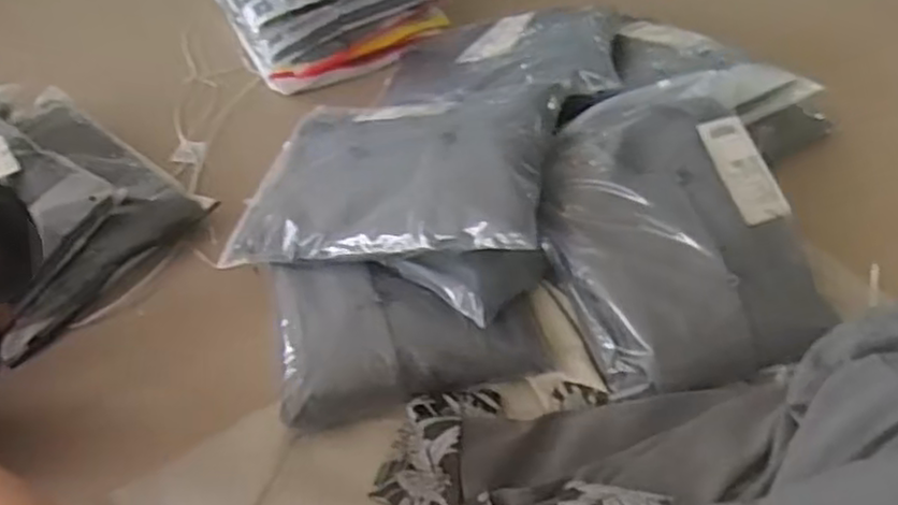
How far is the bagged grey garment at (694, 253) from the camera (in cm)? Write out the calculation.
Opposite edges: (602, 101), (734, 381)
True size ≈ 33.2 cm
Size in pixels = √((734 − 602)² + (381 − 101)²) = 310 px
Focal length ≈ 760 px
Distance from the camera = focal length × true size ÷ size in pixels = 760 × 33.2 ÷ 310 = 81.4 cm
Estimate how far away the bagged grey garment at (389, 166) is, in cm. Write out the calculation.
Opposite edges: (220, 267), (556, 89)
True size ≈ 44.2 cm
Size in pixels = √((556 − 220)² + (267 − 89)²) = 380 px
Distance from the camera = focal length × true size ÷ size in pixels = 760 × 44.2 ÷ 380 = 88.4 cm
